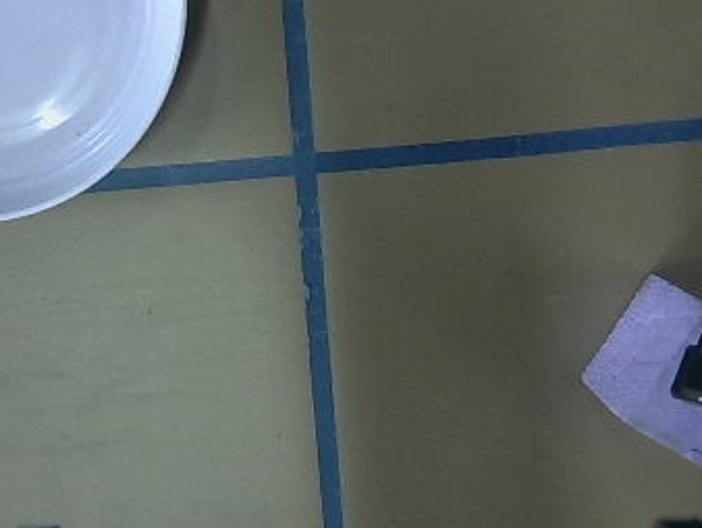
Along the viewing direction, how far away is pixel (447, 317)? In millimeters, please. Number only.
462
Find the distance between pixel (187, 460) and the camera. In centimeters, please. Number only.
47.2
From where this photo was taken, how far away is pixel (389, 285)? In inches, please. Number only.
18.0
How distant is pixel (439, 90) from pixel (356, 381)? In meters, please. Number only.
0.143
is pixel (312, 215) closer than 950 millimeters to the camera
yes
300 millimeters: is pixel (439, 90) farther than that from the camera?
yes
